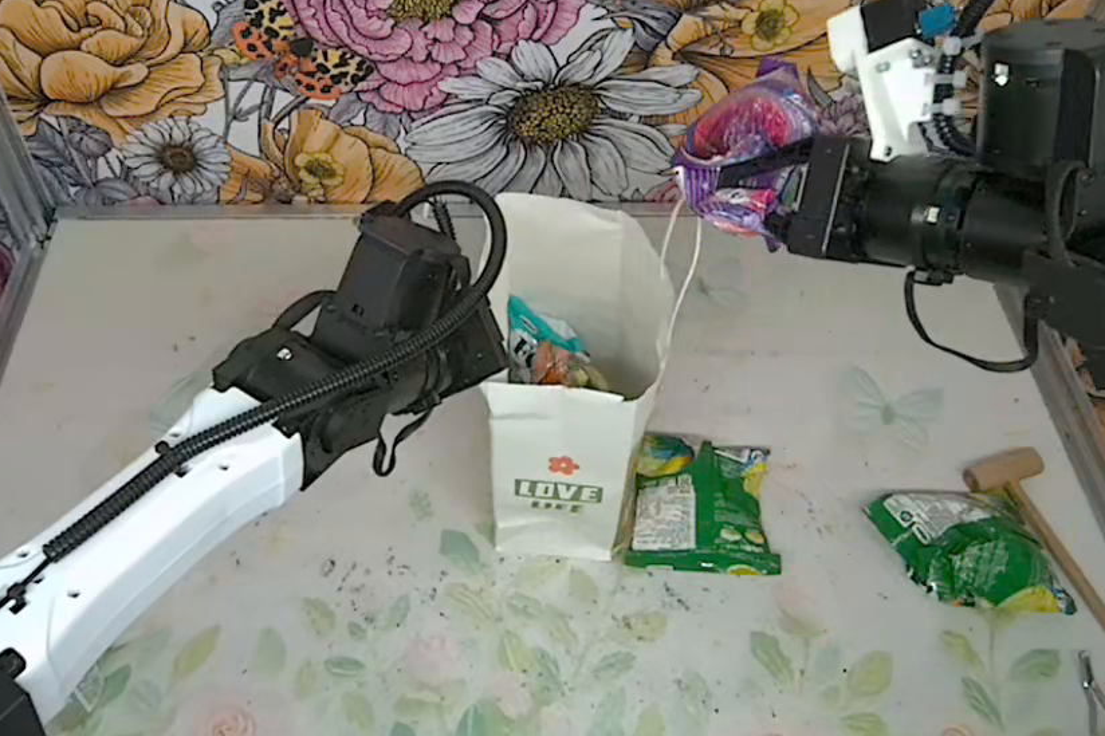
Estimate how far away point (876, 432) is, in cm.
104.5
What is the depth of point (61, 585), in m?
0.458
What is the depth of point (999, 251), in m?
0.491
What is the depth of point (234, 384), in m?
0.558
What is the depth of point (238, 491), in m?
0.522
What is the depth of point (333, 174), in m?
1.239
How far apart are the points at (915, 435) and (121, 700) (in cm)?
79.7
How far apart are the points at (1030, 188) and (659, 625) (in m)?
0.553
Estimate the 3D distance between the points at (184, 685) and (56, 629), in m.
0.478
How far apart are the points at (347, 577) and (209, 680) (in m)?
0.146
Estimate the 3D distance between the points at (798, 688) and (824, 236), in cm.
51.3
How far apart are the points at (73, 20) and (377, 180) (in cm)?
37.8
